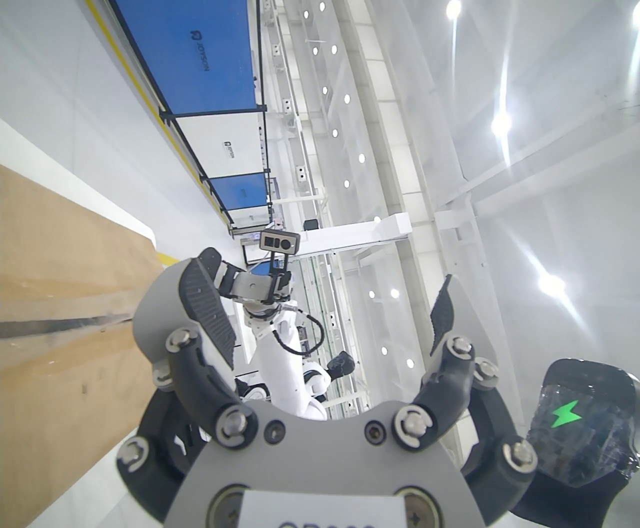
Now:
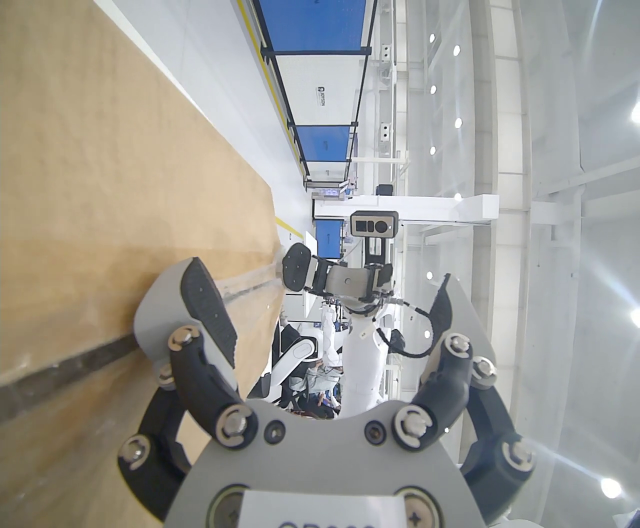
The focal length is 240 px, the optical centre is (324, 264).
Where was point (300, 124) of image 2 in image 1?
[214, 177]
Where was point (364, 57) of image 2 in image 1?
[261, 113]
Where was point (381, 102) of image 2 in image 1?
[292, 148]
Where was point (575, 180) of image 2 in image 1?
[462, 188]
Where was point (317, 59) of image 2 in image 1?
[220, 118]
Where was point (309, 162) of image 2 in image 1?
[230, 210]
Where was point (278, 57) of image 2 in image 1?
[178, 119]
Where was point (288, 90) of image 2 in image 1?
[194, 148]
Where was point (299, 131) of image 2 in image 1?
[214, 183]
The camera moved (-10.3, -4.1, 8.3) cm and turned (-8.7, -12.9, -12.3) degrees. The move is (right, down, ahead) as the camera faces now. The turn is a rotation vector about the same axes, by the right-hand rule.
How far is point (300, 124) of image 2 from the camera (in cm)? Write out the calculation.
Match in image 1: (214, 177)
Lens distortion: small
Corrected for the turn = (214, 177) rotated by (8.7, 12.9, 12.3) degrees = (293, 124)
Disparity in x = 293 - 300 = -7 px, too small to triangulate
Depth by eye ≈ 369.6 cm
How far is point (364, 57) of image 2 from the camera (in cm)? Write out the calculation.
Match in image 1: (261, 113)
Lens distortion: too large to triangulate
Depth by eye ≈ 243.5 cm
